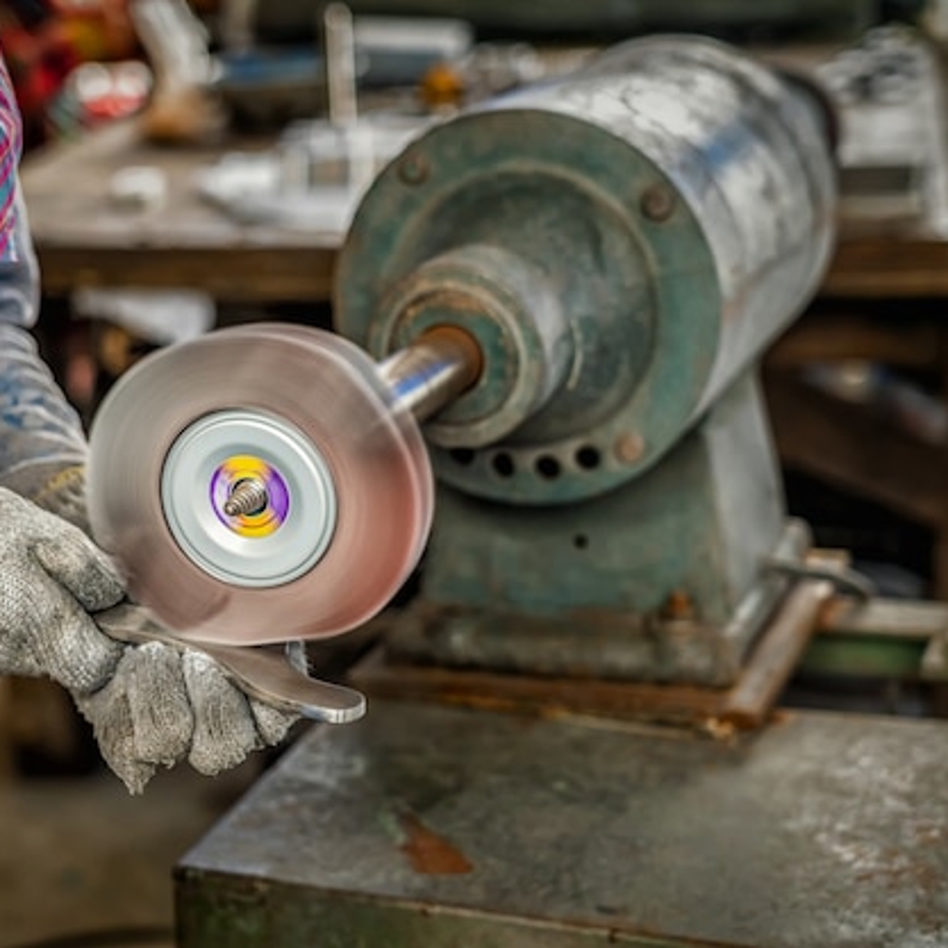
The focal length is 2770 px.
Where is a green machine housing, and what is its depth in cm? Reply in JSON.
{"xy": [603, 355], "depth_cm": 172.9}
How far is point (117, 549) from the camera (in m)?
1.460
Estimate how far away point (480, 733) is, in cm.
180.3
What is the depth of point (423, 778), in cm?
173.8
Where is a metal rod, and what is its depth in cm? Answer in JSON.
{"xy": [433, 371], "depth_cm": 160.8}
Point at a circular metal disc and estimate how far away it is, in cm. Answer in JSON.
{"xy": [276, 433], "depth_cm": 140.1}
